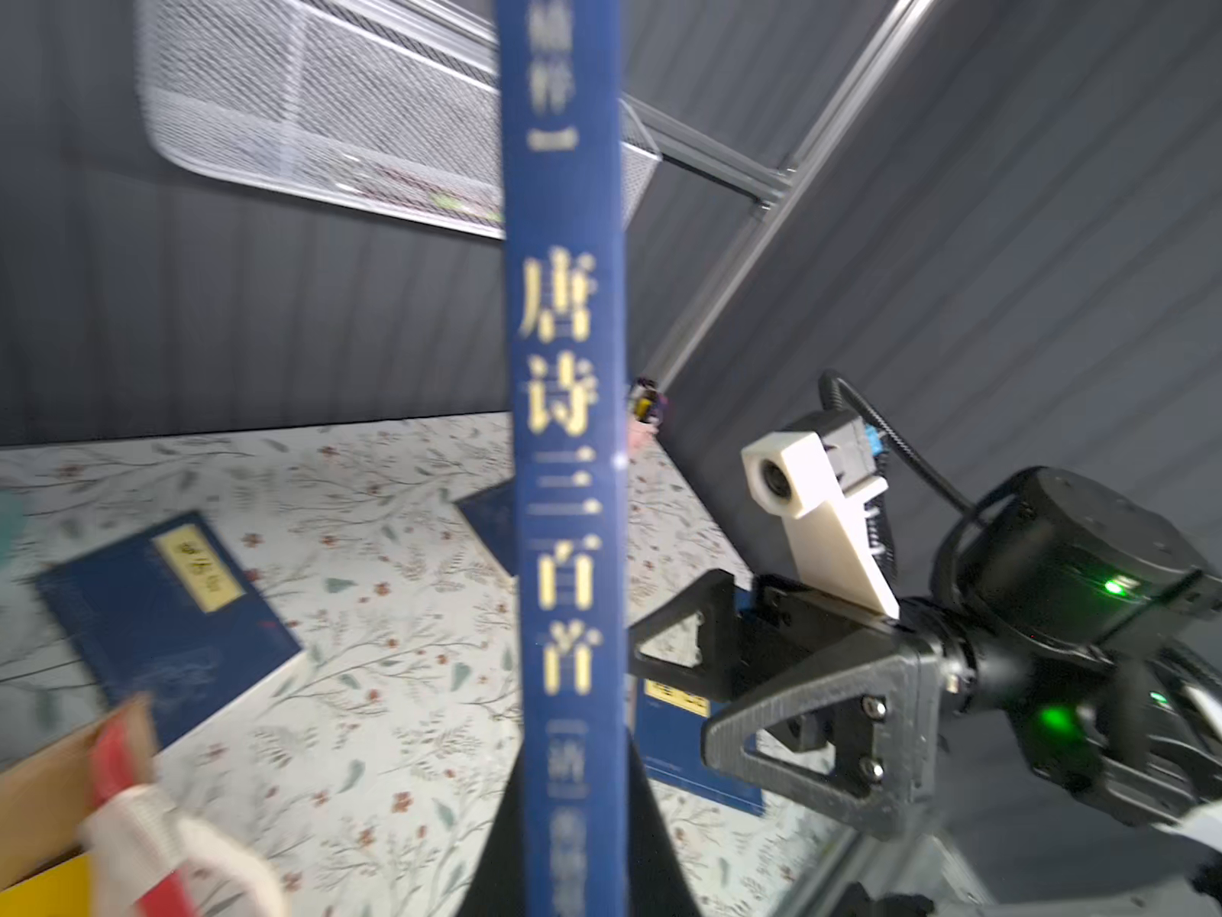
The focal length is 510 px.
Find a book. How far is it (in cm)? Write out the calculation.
Position in the image: (172, 628)
Endpoints: (119, 541), (225, 705)
Span in the image = √((225 − 119)² + (705 − 541)²) = 195 px
Real span ≈ 18.1 cm
Depth = focal length × real span / span in the image = 510 × 18.1 / 195 = 47.3 cm
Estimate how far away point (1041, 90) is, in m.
0.583
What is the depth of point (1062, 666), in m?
0.234
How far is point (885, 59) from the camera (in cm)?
67.9
